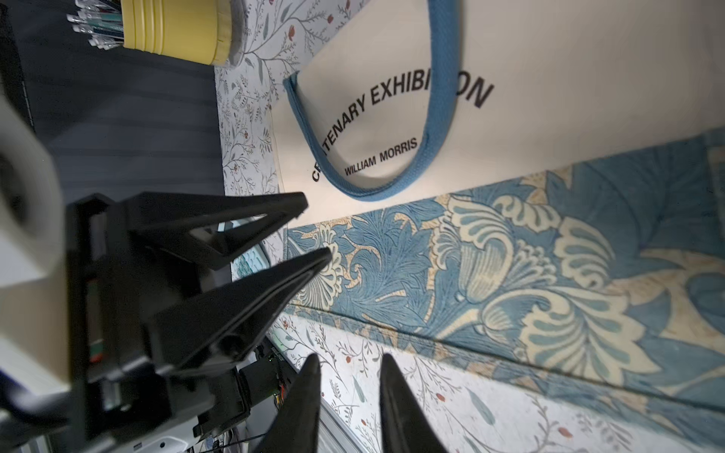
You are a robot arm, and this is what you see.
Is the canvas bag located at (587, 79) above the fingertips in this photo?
Yes.

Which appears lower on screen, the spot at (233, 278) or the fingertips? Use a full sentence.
In the picture, the fingertips appear lower than the spot at (233, 278).

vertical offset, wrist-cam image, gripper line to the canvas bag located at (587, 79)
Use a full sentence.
From the hand camera's perspective, the canvas bag is offset from the gripper centerline by 9.1 cm up.

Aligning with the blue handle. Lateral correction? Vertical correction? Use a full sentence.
For a straight-on approach to the blue handle, shift the end effector 5.1 cm right and 12.1 cm up.

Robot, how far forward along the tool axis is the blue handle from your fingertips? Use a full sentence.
To be level with the blue handle, the gripper must still advance 11.4 cm.

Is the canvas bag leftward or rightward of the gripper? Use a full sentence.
Measured against the claw, the canvas bag lies right.

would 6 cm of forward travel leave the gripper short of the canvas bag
yes

